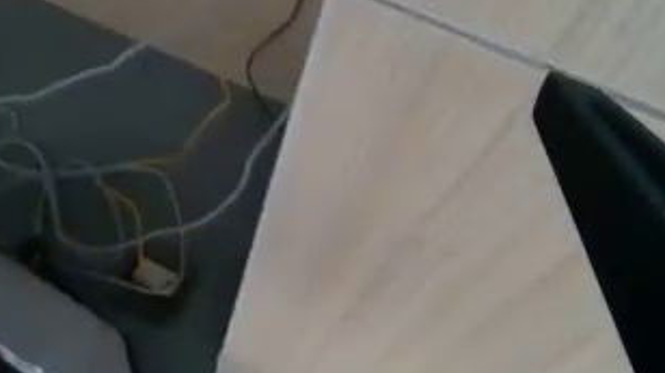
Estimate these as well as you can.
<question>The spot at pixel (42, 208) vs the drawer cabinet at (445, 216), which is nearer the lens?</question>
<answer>the drawer cabinet at (445, 216)</answer>
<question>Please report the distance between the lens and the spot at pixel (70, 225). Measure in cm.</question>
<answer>around 101.8 cm</answer>
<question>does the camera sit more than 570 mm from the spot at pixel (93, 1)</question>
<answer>yes</answer>
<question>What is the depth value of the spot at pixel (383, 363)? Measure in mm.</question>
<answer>around 675 mm</answer>
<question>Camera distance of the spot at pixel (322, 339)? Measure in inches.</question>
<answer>around 27.2 in</answer>
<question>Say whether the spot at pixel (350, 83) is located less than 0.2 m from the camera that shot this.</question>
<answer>no</answer>
